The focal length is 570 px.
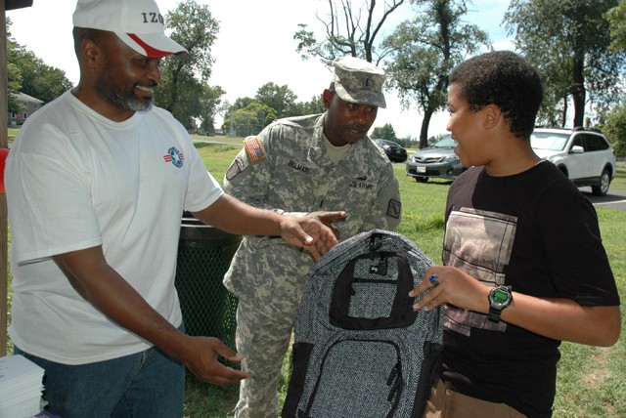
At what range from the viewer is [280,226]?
98.3 inches

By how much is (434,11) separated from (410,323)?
4045 cm

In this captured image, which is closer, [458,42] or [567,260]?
[567,260]

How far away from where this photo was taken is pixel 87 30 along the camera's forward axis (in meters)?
1.85

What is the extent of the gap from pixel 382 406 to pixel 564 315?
649mm

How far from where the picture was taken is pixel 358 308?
2.04 metres

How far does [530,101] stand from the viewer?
193 cm

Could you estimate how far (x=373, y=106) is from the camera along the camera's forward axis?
298cm

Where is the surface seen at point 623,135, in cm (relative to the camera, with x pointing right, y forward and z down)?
(1629, 2970, -387)

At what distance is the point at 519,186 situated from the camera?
1.89 meters

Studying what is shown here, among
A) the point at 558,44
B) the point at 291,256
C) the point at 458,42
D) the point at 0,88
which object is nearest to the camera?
the point at 0,88

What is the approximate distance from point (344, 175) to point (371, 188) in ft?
0.56

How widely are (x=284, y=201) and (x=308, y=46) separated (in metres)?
34.1

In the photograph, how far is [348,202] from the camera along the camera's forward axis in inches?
125

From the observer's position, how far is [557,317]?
66.8 inches

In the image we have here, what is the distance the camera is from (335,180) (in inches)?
123

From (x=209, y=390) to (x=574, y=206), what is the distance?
296 centimetres

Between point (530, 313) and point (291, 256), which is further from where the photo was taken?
point (291, 256)

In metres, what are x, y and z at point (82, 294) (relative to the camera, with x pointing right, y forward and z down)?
(-0.71, 1.74, 0.26)

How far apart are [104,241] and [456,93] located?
4.30ft

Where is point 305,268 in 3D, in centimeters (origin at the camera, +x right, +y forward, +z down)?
(-4, 314, 33)

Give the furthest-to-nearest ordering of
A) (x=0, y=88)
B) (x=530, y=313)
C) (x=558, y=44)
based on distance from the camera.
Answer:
1. (x=558, y=44)
2. (x=0, y=88)
3. (x=530, y=313)

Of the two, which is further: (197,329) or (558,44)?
(558,44)
